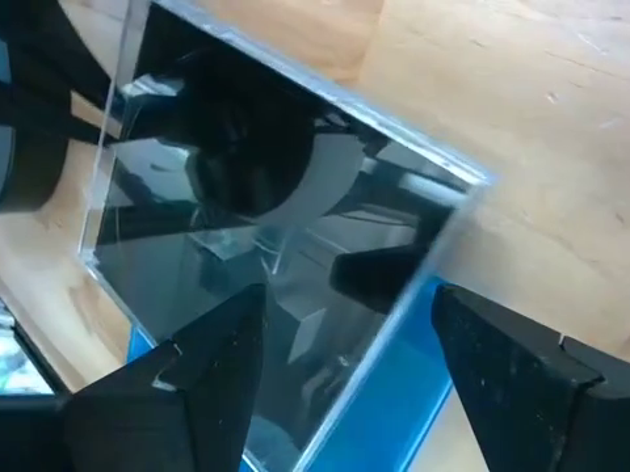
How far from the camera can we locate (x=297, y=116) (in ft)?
0.43

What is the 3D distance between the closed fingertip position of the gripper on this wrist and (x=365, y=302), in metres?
0.02

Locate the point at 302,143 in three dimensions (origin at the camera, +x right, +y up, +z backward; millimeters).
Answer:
(-4, 28, -131)

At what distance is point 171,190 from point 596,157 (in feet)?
0.43

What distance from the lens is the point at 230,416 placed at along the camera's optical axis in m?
0.07

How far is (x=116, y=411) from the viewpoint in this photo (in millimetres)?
40

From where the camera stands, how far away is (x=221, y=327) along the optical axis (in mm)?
79

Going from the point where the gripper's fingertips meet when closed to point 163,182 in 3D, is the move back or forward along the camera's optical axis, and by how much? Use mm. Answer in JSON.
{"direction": "forward", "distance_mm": 51}

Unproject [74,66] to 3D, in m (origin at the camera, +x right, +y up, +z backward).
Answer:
(-0.098, 0.069, -0.175)

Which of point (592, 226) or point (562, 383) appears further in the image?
point (592, 226)

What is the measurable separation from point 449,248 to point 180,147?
100mm

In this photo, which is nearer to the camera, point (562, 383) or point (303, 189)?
point (562, 383)

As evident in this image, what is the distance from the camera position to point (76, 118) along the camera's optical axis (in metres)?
0.18

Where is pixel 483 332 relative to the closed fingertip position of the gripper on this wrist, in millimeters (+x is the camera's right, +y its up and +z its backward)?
(22, -1, 22)

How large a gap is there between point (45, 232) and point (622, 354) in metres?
0.28

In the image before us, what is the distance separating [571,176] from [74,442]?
0.10 meters

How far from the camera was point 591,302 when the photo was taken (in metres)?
0.09

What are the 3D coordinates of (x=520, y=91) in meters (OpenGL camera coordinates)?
(0.047, 0.033, -0.096)

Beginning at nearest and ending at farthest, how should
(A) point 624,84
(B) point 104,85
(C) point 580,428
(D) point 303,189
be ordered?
(C) point 580,428 < (A) point 624,84 < (D) point 303,189 < (B) point 104,85

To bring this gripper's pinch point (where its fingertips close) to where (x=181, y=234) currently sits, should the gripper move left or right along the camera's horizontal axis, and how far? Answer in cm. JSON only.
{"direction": "left", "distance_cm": 6.1}

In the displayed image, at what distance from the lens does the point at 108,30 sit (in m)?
0.18

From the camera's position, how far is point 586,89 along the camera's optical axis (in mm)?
89

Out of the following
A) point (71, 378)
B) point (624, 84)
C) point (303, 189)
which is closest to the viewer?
point (624, 84)

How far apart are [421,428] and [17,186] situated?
235 millimetres

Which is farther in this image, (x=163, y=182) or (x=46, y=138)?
(x=46, y=138)

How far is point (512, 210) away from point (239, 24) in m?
0.11

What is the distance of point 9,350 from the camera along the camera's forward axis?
1.023ft
